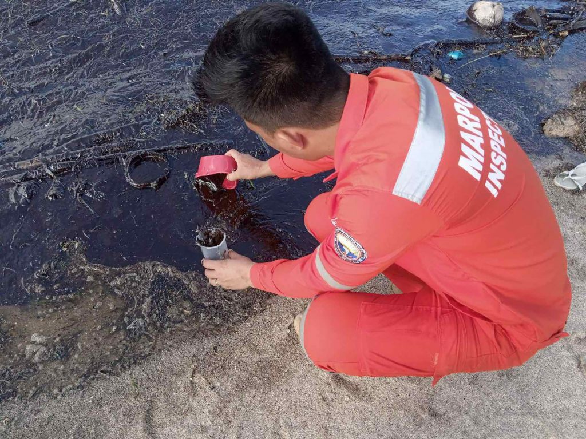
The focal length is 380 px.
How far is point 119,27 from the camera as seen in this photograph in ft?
12.8

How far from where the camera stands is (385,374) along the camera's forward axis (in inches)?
68.8

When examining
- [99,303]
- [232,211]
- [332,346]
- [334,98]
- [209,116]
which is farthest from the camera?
[209,116]

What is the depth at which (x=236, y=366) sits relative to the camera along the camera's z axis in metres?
1.99

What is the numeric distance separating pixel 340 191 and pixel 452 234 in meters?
0.45

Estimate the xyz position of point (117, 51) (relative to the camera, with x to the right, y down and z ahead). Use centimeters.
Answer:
(-169, -163, 367)

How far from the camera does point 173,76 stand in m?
3.51

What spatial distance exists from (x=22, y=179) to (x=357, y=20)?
393 centimetres

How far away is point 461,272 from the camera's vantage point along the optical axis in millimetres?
1544

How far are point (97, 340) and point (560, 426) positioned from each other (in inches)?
94.3

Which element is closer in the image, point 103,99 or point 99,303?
point 99,303

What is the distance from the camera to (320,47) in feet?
4.37

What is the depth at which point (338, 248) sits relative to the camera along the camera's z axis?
1495 mm

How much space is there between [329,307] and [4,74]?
142 inches

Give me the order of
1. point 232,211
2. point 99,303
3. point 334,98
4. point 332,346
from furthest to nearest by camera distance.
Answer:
point 232,211, point 99,303, point 332,346, point 334,98

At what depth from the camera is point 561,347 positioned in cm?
212

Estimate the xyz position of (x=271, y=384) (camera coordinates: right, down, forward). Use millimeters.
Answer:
(-109, 845, 1940)

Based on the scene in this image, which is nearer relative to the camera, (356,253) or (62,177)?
(356,253)

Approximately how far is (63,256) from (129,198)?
56 centimetres

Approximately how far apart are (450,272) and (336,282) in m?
0.47

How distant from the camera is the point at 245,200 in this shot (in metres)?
2.76

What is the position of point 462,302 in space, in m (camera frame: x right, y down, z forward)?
(0.73, 0.36, 1.63)

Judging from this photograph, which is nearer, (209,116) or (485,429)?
(485,429)
